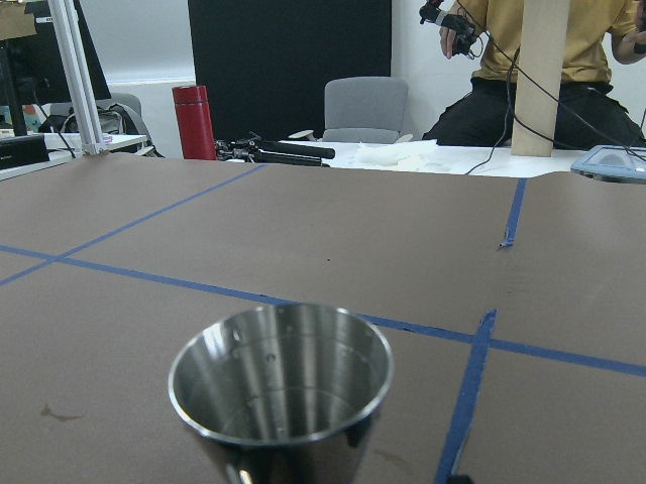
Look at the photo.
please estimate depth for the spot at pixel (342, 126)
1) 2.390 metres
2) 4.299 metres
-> 1
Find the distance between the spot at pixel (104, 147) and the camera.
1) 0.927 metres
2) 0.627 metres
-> 1
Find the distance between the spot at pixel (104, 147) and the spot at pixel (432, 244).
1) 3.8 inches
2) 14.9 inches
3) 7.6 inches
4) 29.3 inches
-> 4
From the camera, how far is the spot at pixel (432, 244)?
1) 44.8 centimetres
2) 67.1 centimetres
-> 1
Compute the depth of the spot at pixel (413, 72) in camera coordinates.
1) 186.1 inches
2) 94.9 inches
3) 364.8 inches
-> 2
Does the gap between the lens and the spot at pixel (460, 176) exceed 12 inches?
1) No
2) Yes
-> 2
